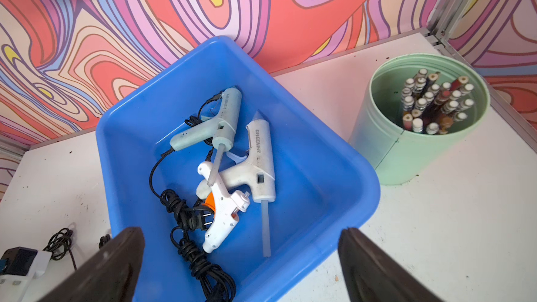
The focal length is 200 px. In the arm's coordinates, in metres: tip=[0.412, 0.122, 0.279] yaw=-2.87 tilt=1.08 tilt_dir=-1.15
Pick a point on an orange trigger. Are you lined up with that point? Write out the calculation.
Orange trigger: at (209, 202)
Where the gripper would land if lowered straight down: (282, 258)
Gap right in the image ≈ -0.126 m
Gap up in the image ≈ 0.082 m
Image right, in the arm's axes = (cos(yaw), sin(yaw)) = (cos(-2.87), sin(-2.87)) = (-0.963, -0.268)
Image up, in the arm's axes = (-sin(yaw), cos(yaw)) = (0.268, -0.963)
Move = gap right × image right + gap up × image up = -0.126 × (-0.963, -0.268) + 0.082 × (0.268, -0.963) = (0.143, -0.045) m
Goal = tip + move = (0.412, 0.122) + (0.143, -0.045) = (0.555, 0.077) m
Length of the move = √(0.143² + (-0.045)²) = 0.150 m
Lined up (within 0.02 m)? 0.150 ≥ 0.02, so no
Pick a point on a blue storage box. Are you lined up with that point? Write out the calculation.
Blue storage box: at (310, 162)
Where the gripper would land if lowered straight down: (282, 258)
Gap right in the image ≈ 0.049 m
Gap up in the image ≈ 0.131 m
Image right, in the arm's axes = (cos(yaw), sin(yaw)) = (cos(-2.87), sin(-2.87)) = (-0.963, -0.268)
Image up, in the arm's axes = (-sin(yaw), cos(yaw)) = (0.268, -0.963)
Move = gap right × image right + gap up × image up = 0.049 × (-0.963, -0.268) + 0.131 × (0.268, -0.963) = (-0.012, -0.139) m
Goal = tip + move = (0.412, 0.122) + (-0.012, -0.139) = (0.400, -0.017) m
Length of the move = √((-0.012)² + (-0.139)²) = 0.140 m
Lined up (within 0.02 m)? 0.140 ≥ 0.02, so no
